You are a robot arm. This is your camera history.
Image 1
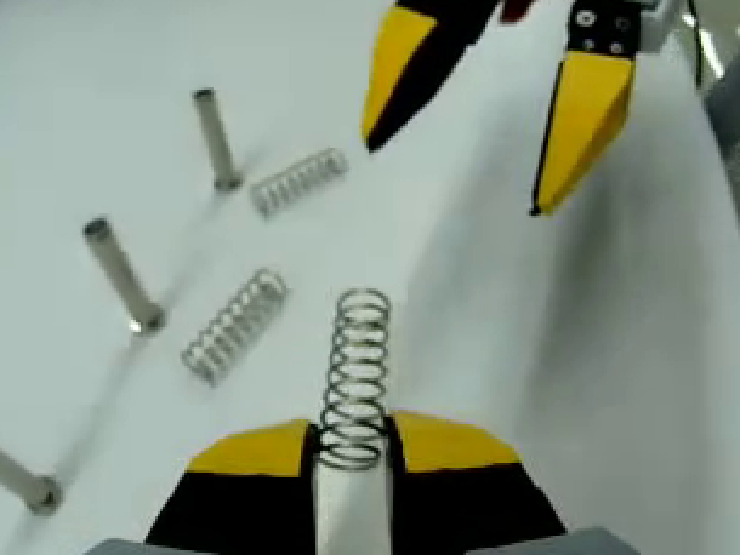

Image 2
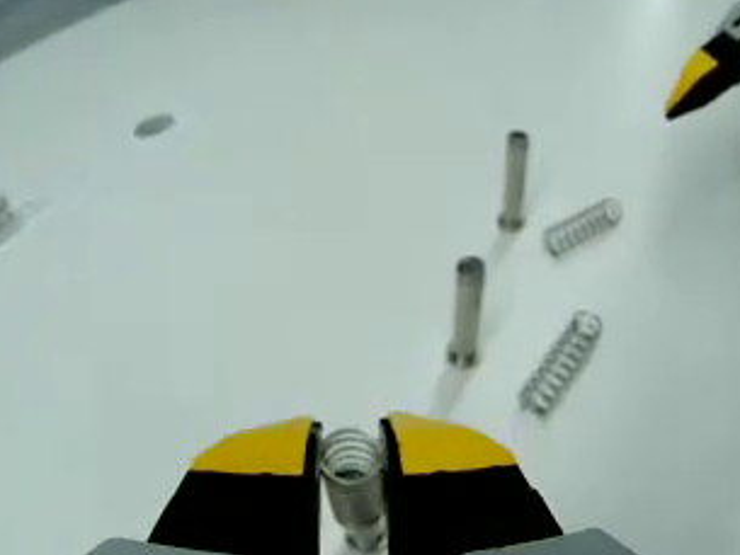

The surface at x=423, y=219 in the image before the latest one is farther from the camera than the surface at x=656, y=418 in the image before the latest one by 3 in.
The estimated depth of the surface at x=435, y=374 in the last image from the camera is 9 in.
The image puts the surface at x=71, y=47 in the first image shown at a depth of 18 in.
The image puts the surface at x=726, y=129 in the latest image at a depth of 13 in.
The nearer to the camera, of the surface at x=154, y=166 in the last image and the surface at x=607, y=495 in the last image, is the surface at x=607, y=495 in the last image.
